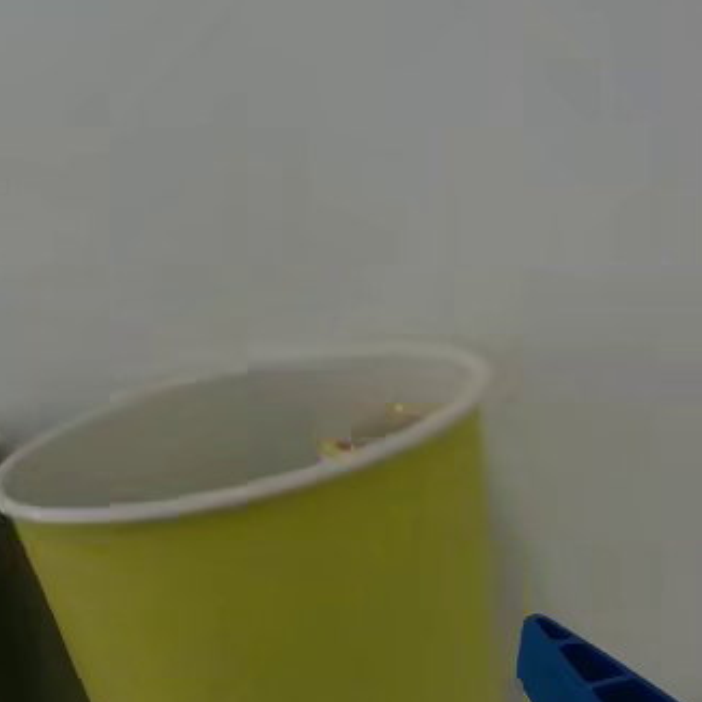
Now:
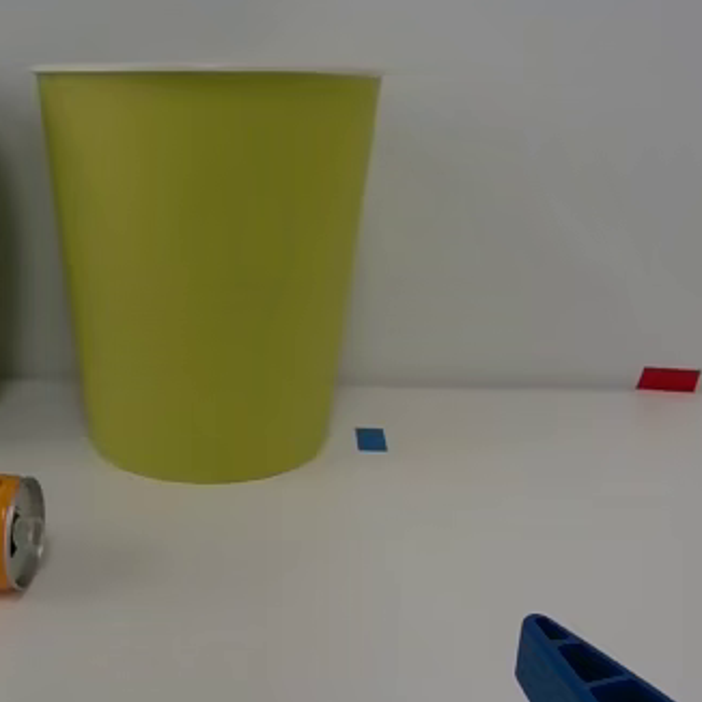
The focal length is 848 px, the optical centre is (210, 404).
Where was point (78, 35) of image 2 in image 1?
[110, 361]
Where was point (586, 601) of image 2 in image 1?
out of view
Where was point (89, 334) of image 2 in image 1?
out of view
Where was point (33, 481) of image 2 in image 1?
out of view
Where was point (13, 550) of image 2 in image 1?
out of view
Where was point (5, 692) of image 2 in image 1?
out of view
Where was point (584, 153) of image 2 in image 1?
out of view
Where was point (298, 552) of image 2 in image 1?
out of view
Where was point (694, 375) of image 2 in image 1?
out of view
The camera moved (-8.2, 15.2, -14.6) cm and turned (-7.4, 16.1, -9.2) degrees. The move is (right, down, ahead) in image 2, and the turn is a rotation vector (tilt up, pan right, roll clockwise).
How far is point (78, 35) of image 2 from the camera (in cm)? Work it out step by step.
Match in image 1: (110, 361)
Lens distortion: small
With the camera's turn undone = (110, 361) rotated by (7.4, -16.1, 9.2) degrees = (-132, 204)
Disparity in x = -132 - 78 = -210 px
Pixels from centre = -132 - 210 = -342 px
Depth = (focal length · move right - pixels from centre · move ahead) / disparity = (848 · (-8.2) - (-342) · (-14.6)) / (-210) = (-6953.6 - 4993.2) / (-210) = -11946.8 / (-210) = 56.9 cm
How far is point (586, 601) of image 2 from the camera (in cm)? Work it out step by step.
Match in image 1: out of view, so can't triangulate
Estimated depth ≈ 38.8 cm
